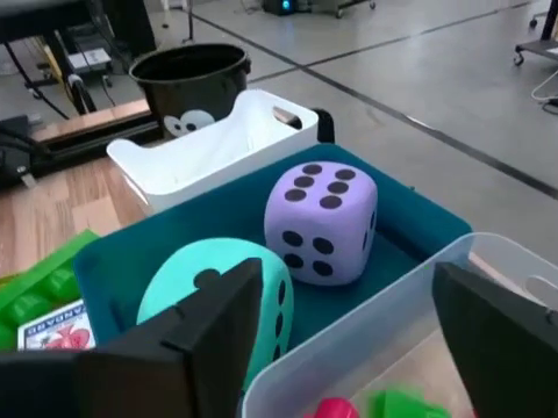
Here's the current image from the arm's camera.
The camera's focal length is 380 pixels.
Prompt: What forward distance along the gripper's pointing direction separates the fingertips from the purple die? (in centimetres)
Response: 16.9 cm.

